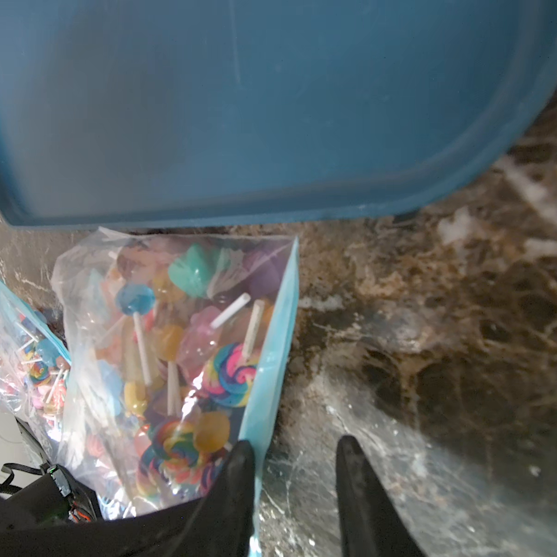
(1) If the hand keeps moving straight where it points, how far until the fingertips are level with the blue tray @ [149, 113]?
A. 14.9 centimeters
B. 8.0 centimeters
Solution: B
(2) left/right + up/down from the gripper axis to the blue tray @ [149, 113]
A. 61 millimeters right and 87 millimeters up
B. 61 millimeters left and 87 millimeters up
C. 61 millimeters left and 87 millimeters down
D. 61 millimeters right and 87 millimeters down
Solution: B
